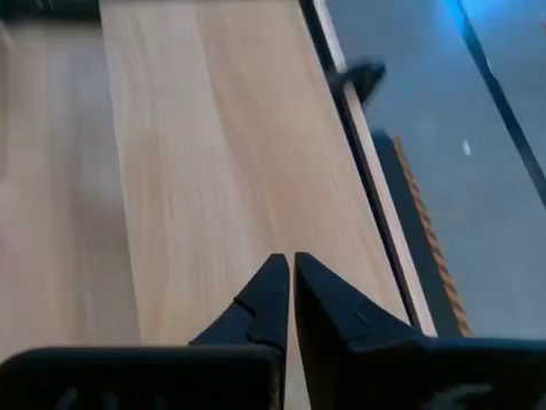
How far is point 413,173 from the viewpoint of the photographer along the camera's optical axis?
146.8 centimetres

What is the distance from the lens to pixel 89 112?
341 mm

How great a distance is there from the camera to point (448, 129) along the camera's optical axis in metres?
1.59

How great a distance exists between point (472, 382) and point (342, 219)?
27.2cm

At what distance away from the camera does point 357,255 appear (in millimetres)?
296

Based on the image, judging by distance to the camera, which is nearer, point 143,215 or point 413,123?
point 143,215

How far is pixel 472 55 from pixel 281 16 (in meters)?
1.79

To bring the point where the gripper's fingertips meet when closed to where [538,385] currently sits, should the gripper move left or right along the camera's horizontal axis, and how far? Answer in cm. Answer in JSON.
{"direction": "right", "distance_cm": 2.0}

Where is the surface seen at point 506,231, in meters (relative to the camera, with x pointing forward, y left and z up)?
(1.456, -0.900, -0.103)

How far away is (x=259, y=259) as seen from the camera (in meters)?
0.28

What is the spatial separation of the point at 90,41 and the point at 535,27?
232.9 cm

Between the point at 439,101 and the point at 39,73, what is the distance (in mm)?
1643

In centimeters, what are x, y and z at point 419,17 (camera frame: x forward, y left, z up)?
(182.0, -71.1, 91.4)

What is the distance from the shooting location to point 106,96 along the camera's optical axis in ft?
1.15

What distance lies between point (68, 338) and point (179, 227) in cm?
12.0

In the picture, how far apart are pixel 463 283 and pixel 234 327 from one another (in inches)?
57.72

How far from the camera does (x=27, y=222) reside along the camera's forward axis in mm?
294

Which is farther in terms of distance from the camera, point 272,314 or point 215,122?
point 215,122

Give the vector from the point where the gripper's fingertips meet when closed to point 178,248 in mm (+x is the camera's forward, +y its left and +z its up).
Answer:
(160, 76, -14)

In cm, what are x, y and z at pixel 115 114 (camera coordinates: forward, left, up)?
(29.8, 13.0, 7.5)

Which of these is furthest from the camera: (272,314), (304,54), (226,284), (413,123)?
(413,123)

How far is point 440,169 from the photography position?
150.5 centimetres

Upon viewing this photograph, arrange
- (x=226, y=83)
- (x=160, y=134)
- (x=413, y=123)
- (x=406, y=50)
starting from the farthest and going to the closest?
(x=406, y=50) > (x=413, y=123) > (x=226, y=83) > (x=160, y=134)

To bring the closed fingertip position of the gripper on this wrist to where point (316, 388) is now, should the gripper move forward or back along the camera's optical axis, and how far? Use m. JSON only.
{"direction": "back", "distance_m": 0.032}

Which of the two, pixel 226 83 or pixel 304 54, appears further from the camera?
pixel 304 54

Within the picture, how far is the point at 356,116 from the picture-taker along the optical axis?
1.290 feet

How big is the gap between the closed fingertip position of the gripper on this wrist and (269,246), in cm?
17.6
